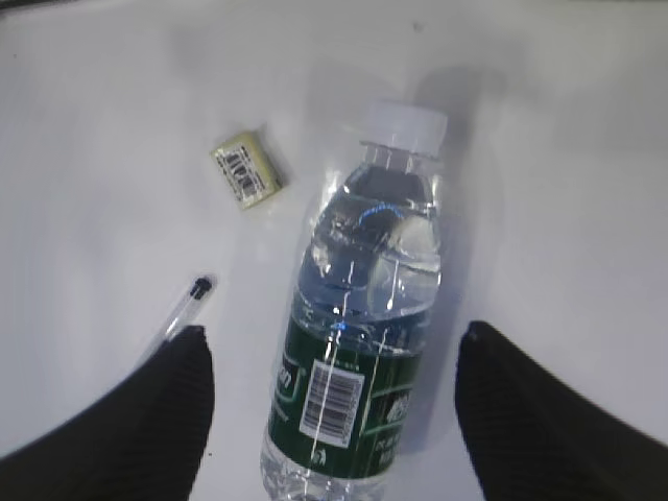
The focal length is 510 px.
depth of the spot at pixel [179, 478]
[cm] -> 9.7
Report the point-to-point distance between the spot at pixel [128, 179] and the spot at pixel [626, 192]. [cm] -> 24.1
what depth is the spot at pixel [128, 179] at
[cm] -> 27.3
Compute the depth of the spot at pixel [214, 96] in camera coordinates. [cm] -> 25.6
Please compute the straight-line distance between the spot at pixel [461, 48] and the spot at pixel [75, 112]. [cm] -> 20.0
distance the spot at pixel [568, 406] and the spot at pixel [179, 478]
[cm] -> 7.1
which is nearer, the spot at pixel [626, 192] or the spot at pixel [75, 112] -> spot at pixel [626, 192]
